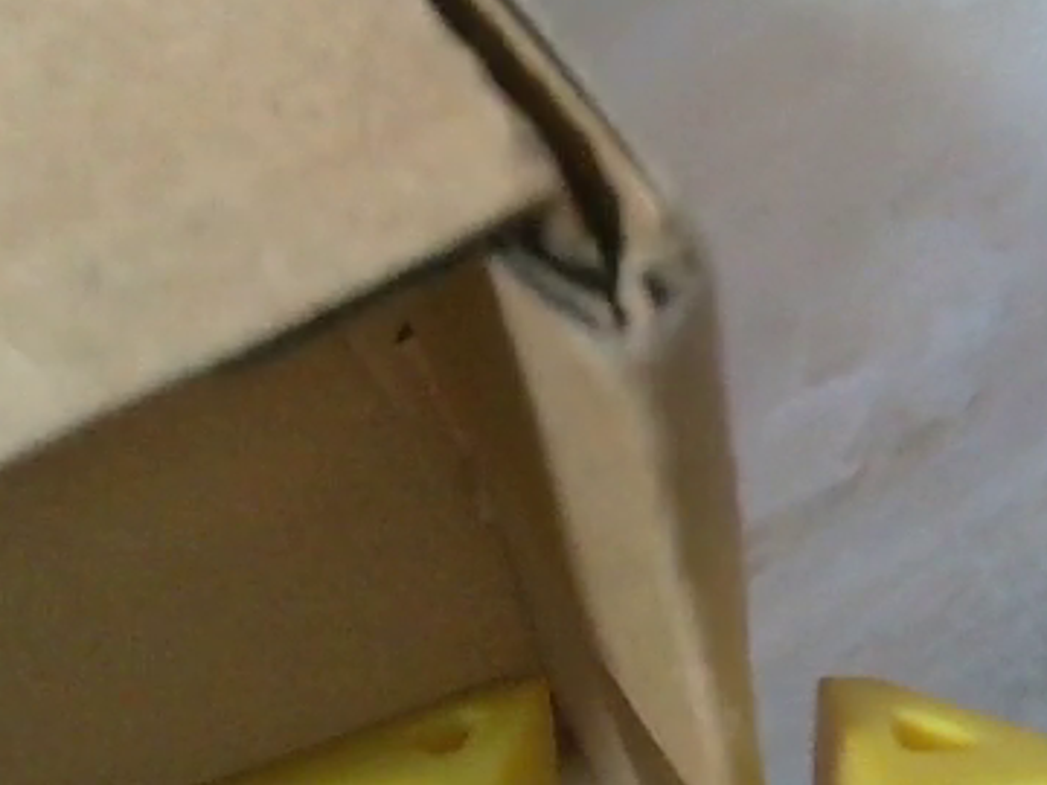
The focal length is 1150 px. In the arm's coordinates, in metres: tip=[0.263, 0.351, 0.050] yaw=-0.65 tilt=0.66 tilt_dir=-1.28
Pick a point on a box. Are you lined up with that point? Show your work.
Box: at (312, 516)
Where the gripper would land if it went straight down: (502, 450)
Gap right in the picture ≈ -0.018 m
Gap up in the picture ≈ 0.000 m
Picture right, in the arm's axes = (cos(yaw), sin(yaw)) = (cos(-0.65), sin(-0.65)) = (0.796, -0.605)
Picture up, in the arm's axes = (-sin(yaw), cos(yaw)) = (0.605, 0.796)
Move = gap right * picture right + gap up * picture up = -0.018 * (0.796, -0.605) + 0.000 * (0.605, 0.796) = (-0.014, 0.011) m
Target = tip + move = (0.263, 0.351) + (-0.014, 0.011) = (0.249, 0.362) m
Distance to move = sqrt((-0.014)^2 + 0.011^2) = 0.018 m
Lined up (within 0.02 m)? 0.018 < 0.02, so yes
